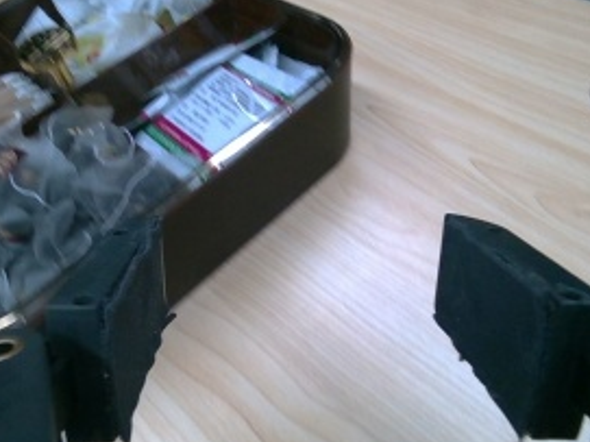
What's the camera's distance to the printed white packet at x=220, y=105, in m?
roughly 0.246m

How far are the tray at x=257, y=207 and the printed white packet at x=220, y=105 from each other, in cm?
roughly 5.7cm

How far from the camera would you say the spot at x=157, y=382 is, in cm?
roughly 21.8cm

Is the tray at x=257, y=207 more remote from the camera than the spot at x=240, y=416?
yes

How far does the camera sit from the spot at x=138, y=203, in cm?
roughly 20.8cm

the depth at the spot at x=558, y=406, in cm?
roughly 7.5cm

